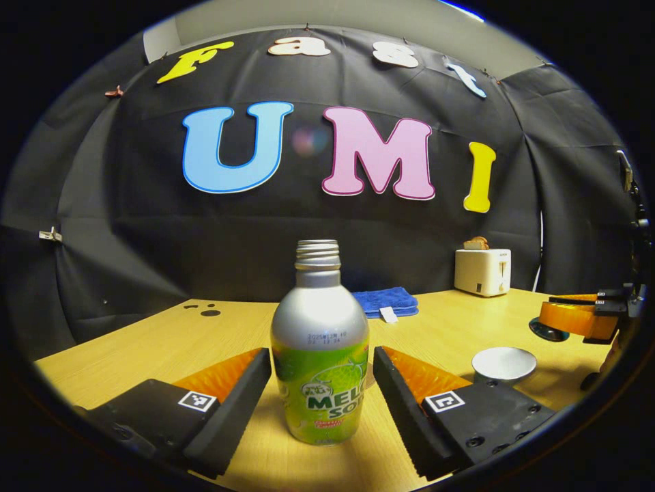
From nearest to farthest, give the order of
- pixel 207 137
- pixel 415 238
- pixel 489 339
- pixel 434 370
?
pixel 434 370 → pixel 489 339 → pixel 207 137 → pixel 415 238

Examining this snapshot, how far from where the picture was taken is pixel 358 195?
53.4 cm

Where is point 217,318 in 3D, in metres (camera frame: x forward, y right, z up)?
(0.410, -0.239, -0.180)

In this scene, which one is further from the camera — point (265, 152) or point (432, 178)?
point (432, 178)

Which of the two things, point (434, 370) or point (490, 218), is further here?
point (490, 218)

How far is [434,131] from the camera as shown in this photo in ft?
1.810

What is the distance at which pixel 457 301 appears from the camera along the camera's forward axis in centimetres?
52.9

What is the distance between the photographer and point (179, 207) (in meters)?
0.446

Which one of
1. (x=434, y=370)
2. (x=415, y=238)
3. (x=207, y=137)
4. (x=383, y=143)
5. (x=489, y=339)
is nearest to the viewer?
(x=434, y=370)

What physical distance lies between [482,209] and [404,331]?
0.613 metres

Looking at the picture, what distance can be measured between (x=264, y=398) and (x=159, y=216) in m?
0.525

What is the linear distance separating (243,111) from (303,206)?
1.119ft

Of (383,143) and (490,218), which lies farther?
(490,218)

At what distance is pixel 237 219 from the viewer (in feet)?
1.597

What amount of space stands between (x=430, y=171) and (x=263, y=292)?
628 mm

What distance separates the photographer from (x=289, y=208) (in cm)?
50.6

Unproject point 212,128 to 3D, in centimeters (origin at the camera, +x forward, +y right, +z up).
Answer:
(42.2, -28.8, 33.9)

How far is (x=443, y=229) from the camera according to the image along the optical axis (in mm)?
629

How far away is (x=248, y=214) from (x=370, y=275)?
37.5cm

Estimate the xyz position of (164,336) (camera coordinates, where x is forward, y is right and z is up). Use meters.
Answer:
(0.277, -0.290, -0.183)

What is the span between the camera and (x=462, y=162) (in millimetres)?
594

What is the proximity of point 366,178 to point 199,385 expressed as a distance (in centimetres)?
55.5

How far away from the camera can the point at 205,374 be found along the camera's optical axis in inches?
3.50
